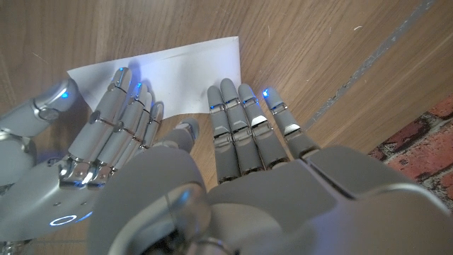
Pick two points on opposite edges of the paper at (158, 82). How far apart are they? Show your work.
Real size ~ 8.8 cm
Edges: (152, 53), (165, 117)
Size in the image = sqrt((165 - 152)**2 + (117 - 53)**2) = 65 px
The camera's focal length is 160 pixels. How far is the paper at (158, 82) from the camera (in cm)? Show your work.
Depth = focal length * real size / size in the image = 160 * 8.8 / 65 = 21.7 cm
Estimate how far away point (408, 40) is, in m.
0.246
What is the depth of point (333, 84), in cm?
27.3
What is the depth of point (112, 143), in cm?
16.5
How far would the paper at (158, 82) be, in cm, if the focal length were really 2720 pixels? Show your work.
Depth = focal length * real size / size in the image = 2720 * 8.8 / 65 = 368.2 cm
